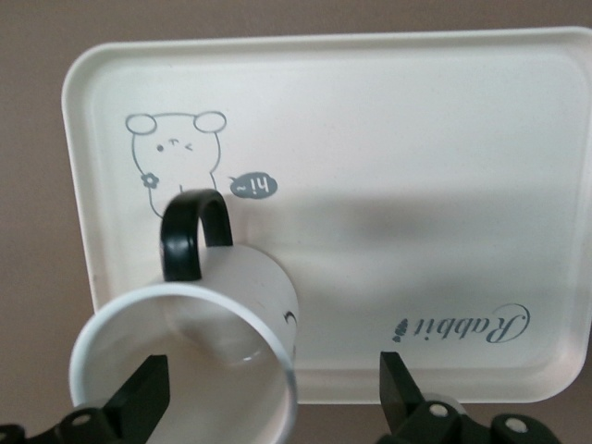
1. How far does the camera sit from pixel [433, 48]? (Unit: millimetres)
roughly 195 mm
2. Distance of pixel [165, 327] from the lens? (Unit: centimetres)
roughly 22.0 cm
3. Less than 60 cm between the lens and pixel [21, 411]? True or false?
true
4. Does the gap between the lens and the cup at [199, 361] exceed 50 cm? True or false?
false
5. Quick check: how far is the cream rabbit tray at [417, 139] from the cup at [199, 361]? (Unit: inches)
roughly 7.5 in
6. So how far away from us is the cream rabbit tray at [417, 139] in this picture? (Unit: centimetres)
roughly 20.6 cm
